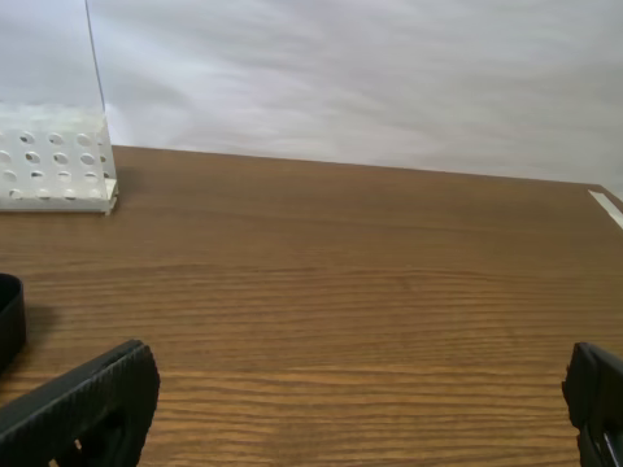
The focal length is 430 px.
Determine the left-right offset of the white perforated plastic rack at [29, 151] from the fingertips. Left by 30.9 cm.
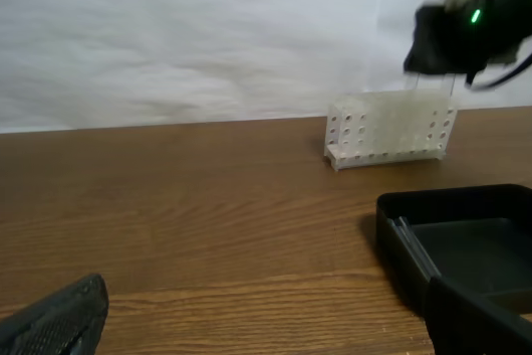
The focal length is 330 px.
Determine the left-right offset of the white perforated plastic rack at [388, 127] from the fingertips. Right by 15.5 cm.
